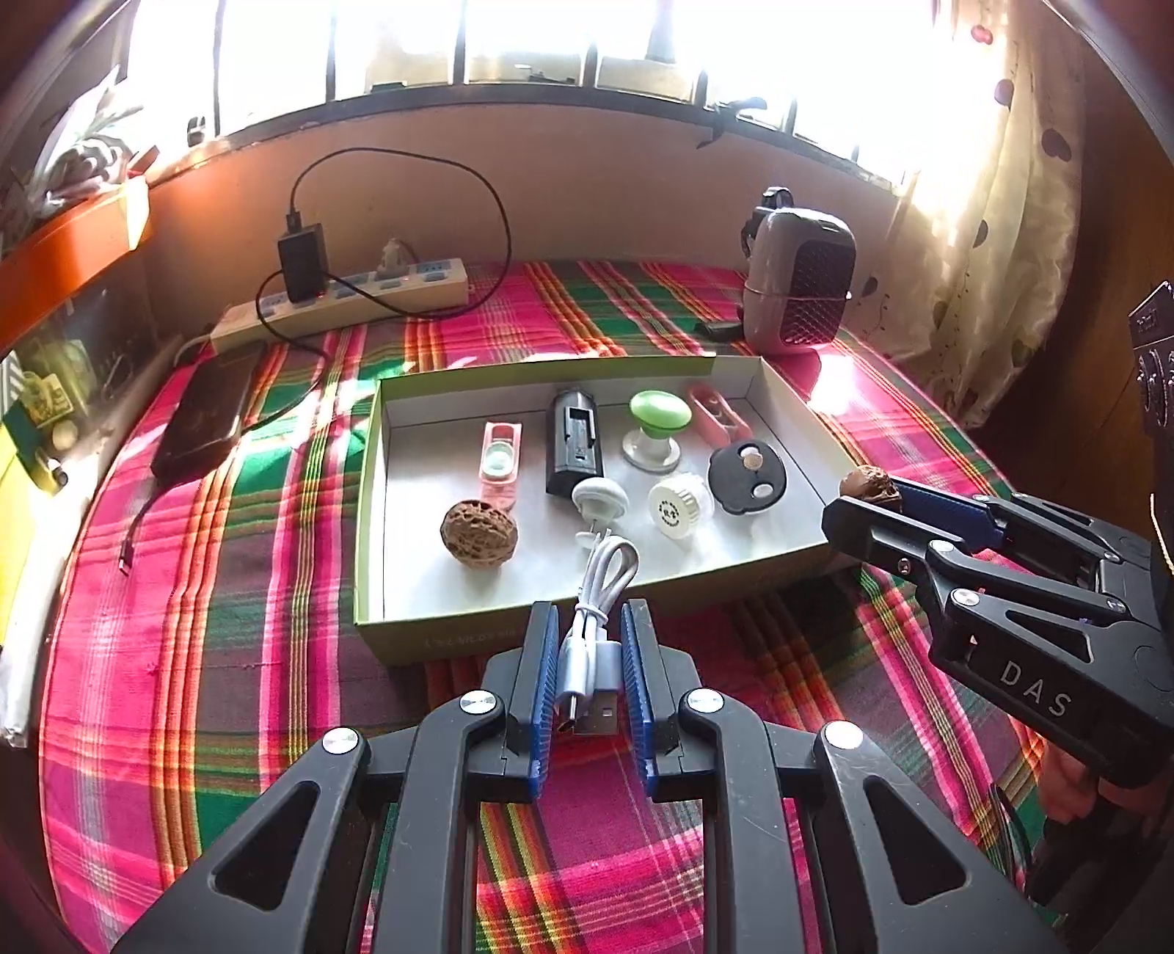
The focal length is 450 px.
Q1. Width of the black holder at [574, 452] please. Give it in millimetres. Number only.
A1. 25

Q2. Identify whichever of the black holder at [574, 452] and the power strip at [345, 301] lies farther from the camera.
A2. power strip

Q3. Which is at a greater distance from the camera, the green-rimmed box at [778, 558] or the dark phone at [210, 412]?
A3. dark phone

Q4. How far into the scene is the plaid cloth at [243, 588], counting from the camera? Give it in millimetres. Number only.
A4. 166

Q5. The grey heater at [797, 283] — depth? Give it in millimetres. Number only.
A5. 303

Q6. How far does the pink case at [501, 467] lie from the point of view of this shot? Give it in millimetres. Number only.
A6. 202

